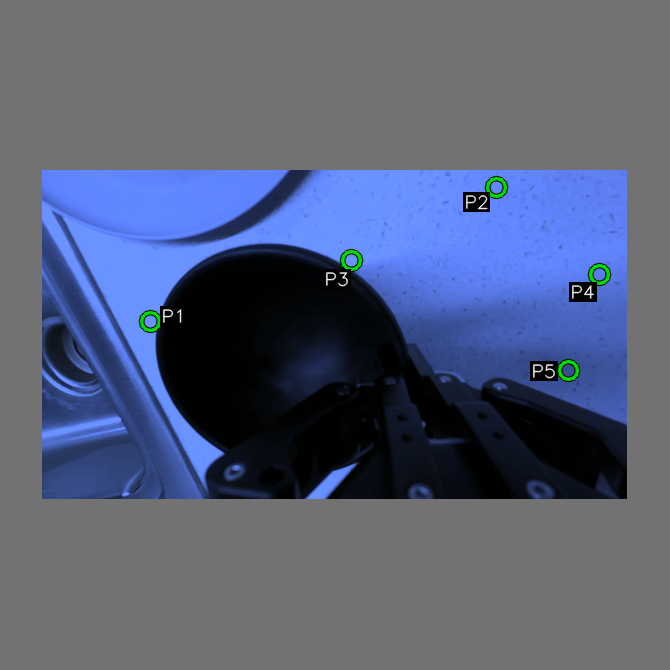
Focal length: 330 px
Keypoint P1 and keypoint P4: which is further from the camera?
Keypoint P1
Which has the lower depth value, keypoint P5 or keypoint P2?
Keypoint P2
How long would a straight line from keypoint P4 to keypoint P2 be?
~85 mm
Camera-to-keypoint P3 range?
~225 mm
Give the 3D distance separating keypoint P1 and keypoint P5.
~309 mm
